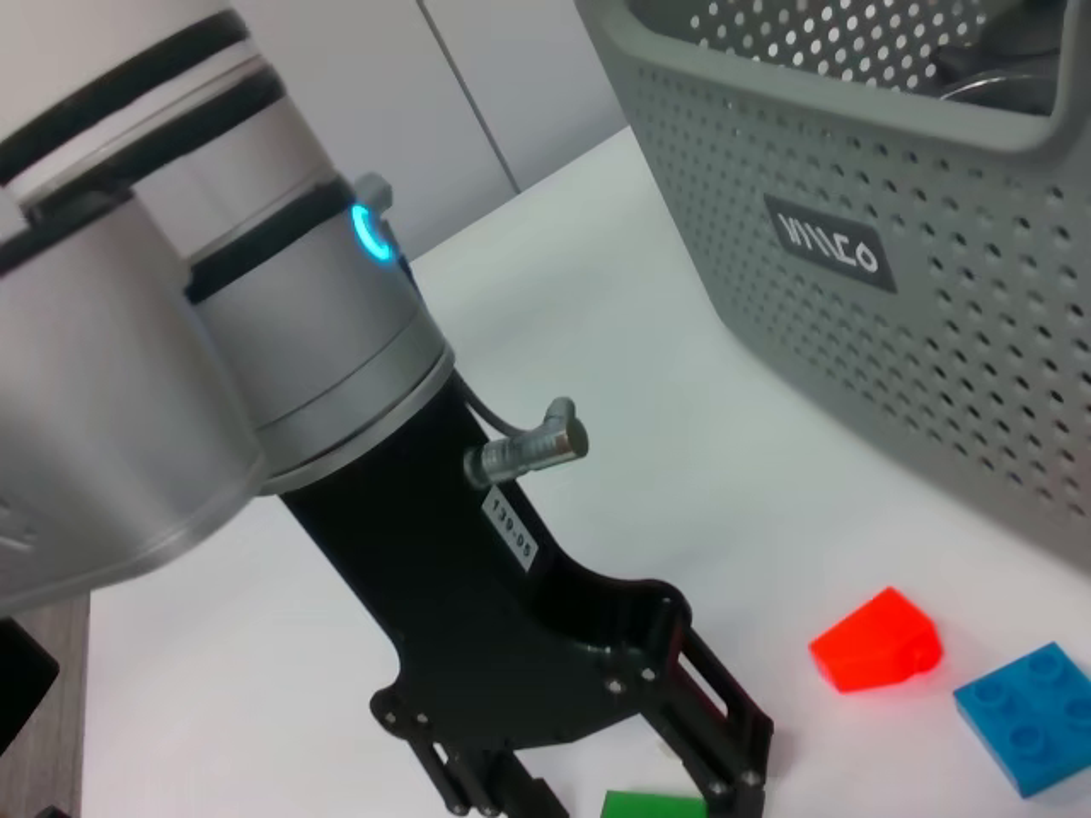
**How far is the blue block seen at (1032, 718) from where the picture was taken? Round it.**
That's 10 inches.

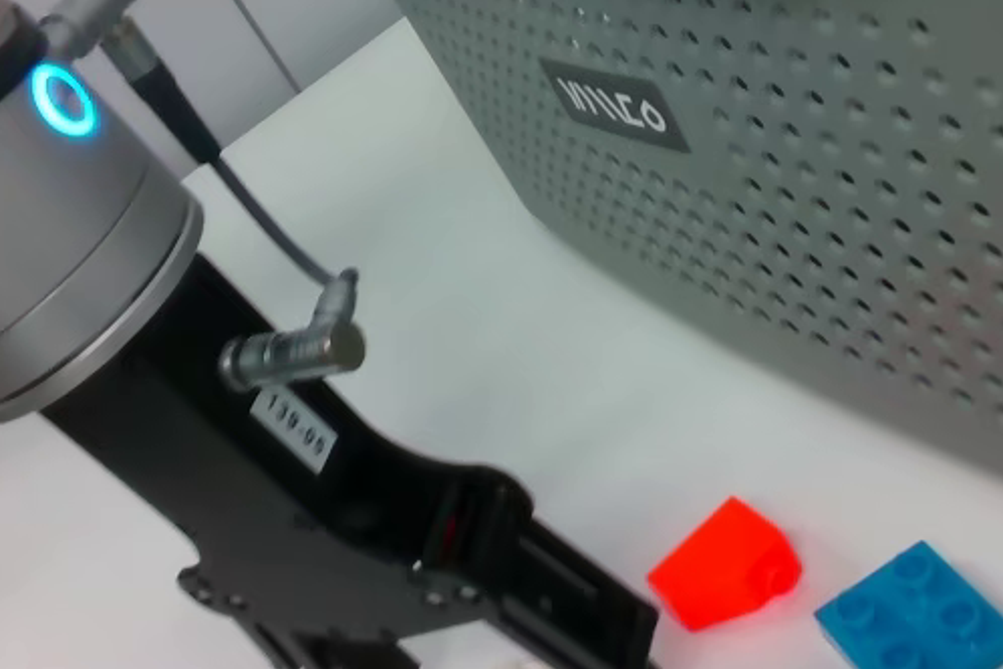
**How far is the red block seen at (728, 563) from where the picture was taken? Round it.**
That's 12 inches.

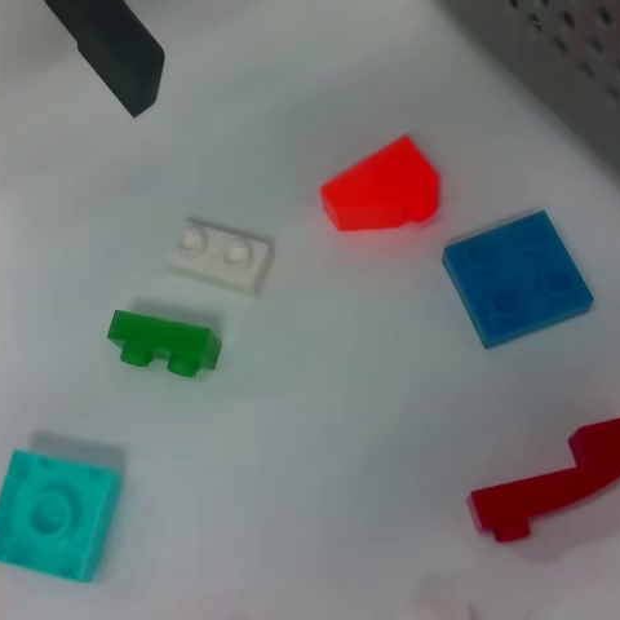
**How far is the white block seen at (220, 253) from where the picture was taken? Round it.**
That's 10 inches.

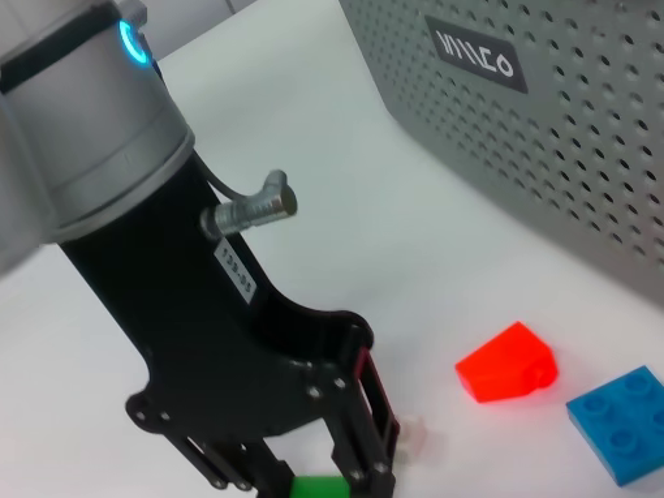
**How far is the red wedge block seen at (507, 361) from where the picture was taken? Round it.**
That's 12 inches.

